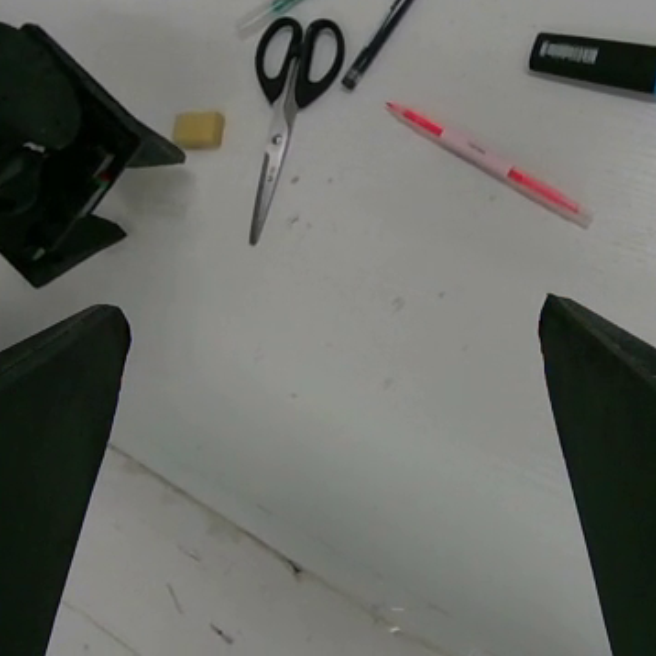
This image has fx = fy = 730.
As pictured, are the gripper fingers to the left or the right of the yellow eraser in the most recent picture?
right

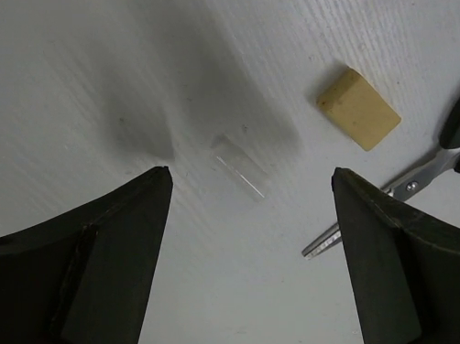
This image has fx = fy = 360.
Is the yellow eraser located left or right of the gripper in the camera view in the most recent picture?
right

